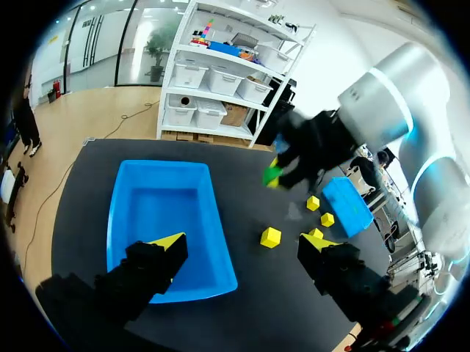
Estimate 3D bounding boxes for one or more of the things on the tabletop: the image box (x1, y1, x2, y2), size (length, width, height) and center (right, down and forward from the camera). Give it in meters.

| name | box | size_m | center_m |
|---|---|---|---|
| yellow cube | [260, 227, 281, 249] | [0.036, 0.031, 0.029] | [0.070, 0.130, 0.295] |

